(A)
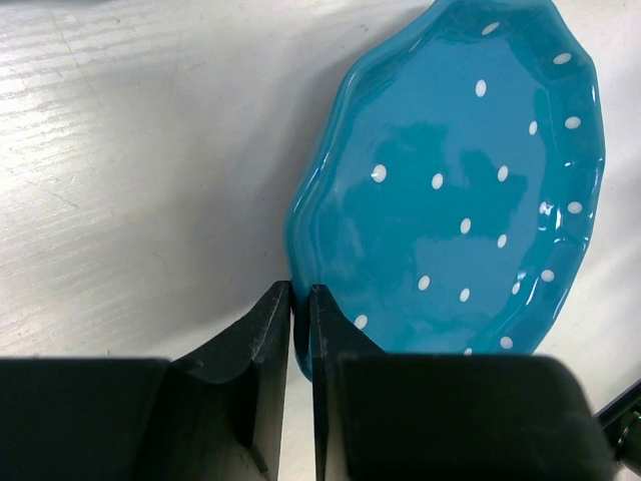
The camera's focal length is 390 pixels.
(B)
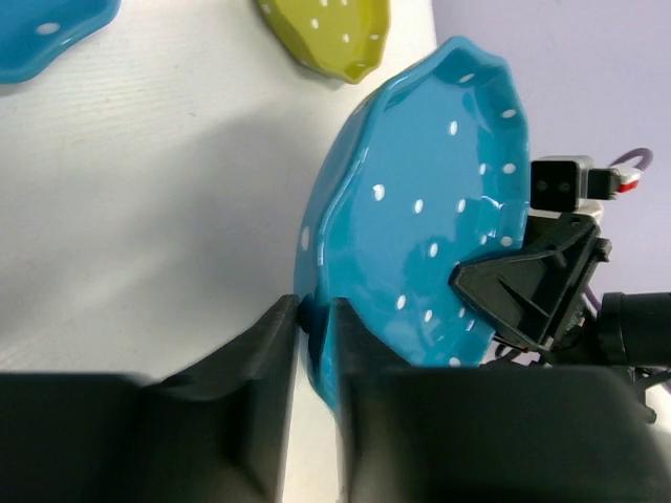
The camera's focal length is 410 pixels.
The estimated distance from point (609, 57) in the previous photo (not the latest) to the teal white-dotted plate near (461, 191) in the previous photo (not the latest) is 13.1cm.
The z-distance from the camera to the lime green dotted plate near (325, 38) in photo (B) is 32.5cm.
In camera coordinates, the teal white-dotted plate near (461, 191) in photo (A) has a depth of 18.7cm.
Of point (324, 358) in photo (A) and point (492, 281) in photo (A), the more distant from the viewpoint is point (492, 281) in photo (A).
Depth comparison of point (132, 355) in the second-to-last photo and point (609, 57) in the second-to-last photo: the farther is point (609, 57) in the second-to-last photo.
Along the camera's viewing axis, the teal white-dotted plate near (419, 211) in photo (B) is 20.6cm out.
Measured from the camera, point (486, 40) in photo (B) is 58.9cm away.
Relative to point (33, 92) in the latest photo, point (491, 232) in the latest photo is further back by 9.0cm.
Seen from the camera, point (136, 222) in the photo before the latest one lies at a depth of 13.9cm.
